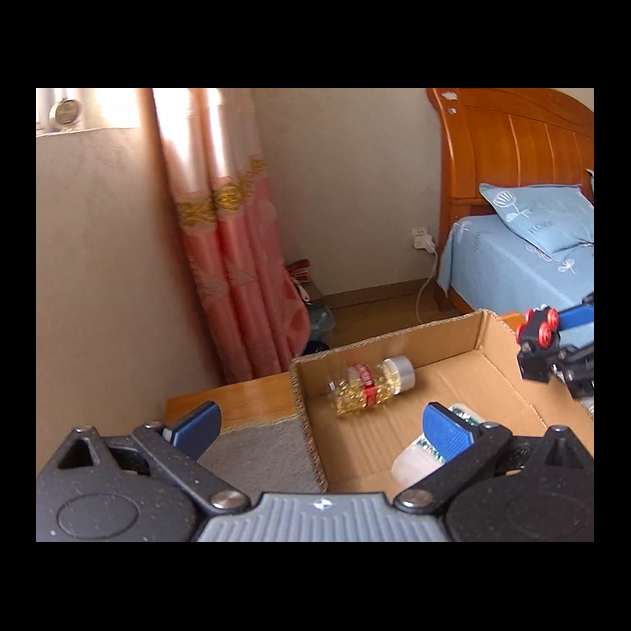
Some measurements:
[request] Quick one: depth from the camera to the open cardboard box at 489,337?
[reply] Roughly 35.7 cm from the viewpoint.
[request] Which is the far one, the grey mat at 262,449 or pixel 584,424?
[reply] Farther: the grey mat at 262,449
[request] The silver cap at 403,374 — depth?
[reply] It's 32.1 cm away.
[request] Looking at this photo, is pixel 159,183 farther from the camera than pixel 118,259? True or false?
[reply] True.
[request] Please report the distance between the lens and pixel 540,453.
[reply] It's about 6.6 cm away.
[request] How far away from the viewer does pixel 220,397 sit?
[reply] I'd say 38.1 cm.
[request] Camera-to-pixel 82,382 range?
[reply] Maybe 22.3 cm.
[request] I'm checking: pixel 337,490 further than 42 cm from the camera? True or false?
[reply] False.
